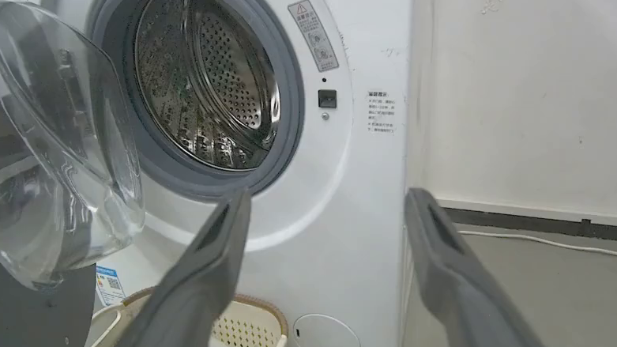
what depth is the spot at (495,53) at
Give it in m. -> 0.838 m
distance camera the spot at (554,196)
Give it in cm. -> 91.9 cm
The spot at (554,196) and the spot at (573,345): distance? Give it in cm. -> 37.4 cm
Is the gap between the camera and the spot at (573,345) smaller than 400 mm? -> no
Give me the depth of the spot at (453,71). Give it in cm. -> 88.3 cm
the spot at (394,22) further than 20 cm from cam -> yes
